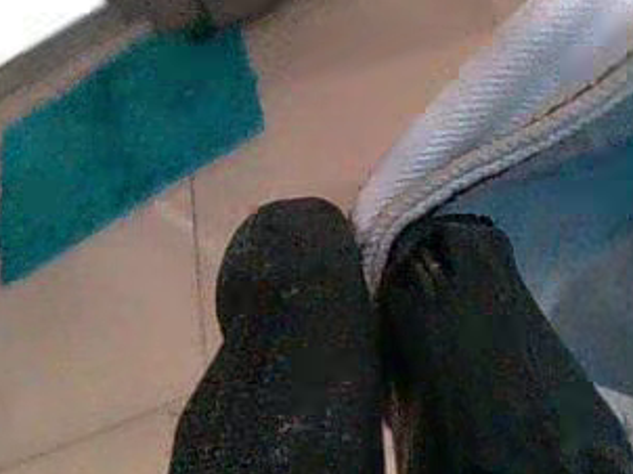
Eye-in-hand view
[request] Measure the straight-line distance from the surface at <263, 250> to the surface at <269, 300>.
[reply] Approx. 0.009m
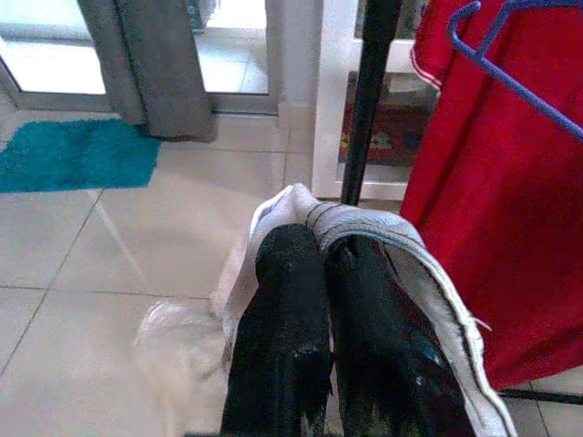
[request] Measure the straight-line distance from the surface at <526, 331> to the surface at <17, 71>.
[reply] Approx. 1.587m
